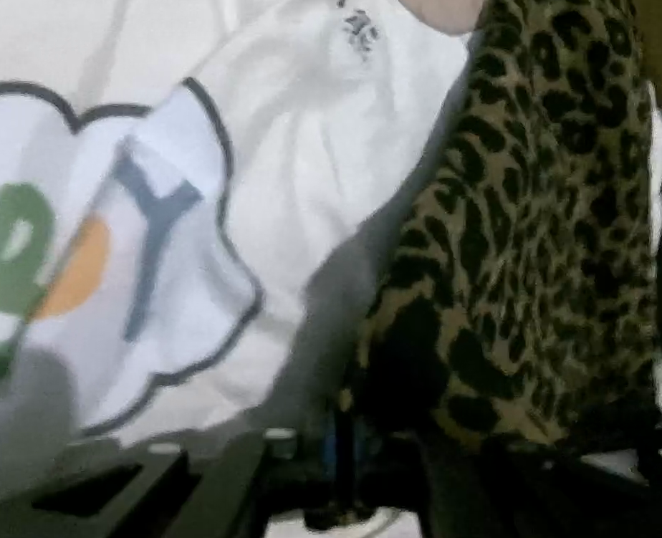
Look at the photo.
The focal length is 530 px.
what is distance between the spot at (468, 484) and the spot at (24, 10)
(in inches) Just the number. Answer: 6.5
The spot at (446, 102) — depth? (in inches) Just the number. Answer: 9.5
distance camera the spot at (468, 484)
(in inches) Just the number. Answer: 3.1
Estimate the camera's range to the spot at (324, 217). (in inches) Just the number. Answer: 7.5
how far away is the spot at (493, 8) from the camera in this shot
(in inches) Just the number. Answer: 9.8
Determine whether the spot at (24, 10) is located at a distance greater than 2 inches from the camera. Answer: yep
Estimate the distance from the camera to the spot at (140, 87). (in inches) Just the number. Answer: 5.9
